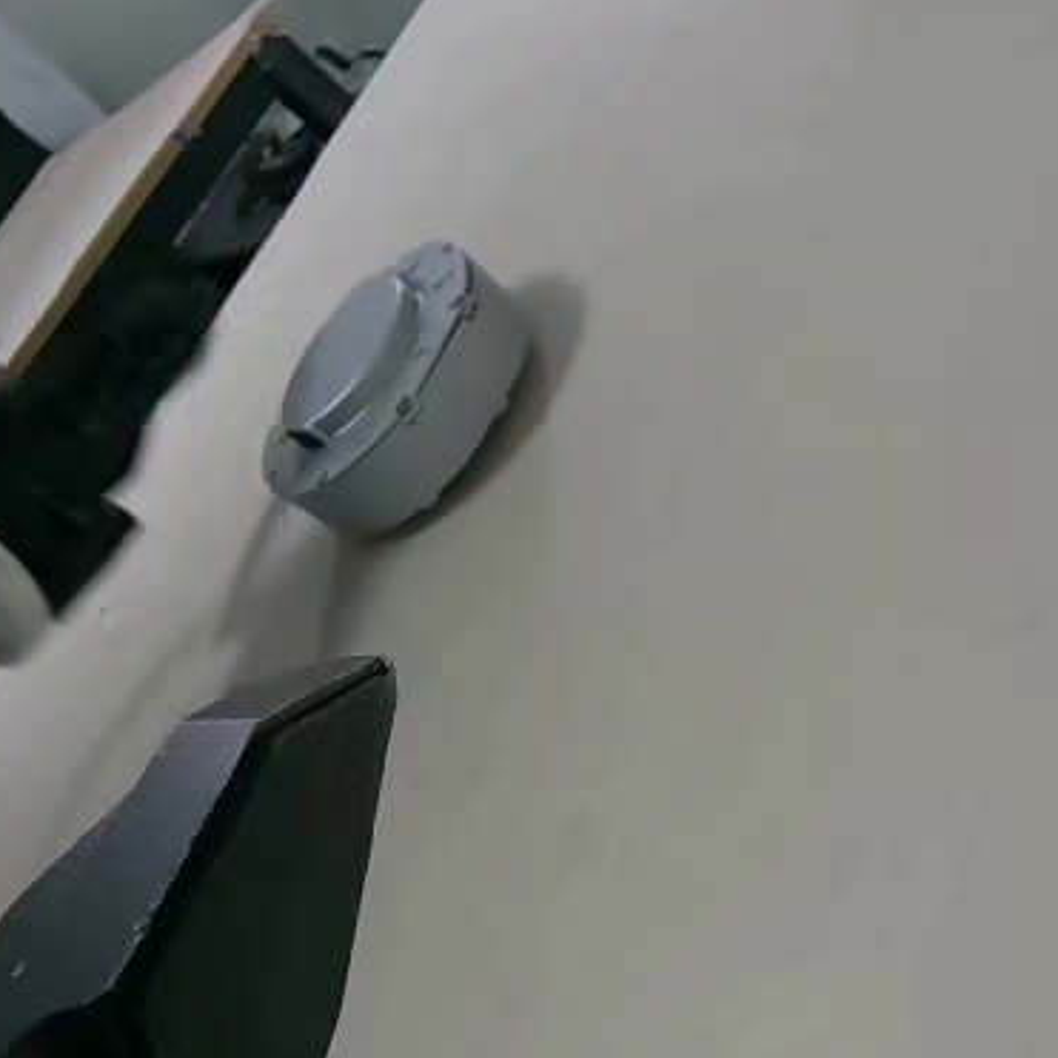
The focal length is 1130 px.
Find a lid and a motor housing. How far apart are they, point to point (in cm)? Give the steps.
Lid: pixel (383, 369), depth ≈ 29.7 cm
Motor housing: pixel (426, 443), depth ≈ 29.7 cm
Gap in the image plane ≈ 2.3 cm
Depth gap = 29.7 - 29.7 = 0.0 cm
Total distance = √(gap in the image plane² + depth gap²) = √(2.3² + 0.0²) = 2.3 cm
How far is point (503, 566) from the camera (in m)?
0.269
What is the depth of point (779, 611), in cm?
20.1
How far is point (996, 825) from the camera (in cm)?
15.4
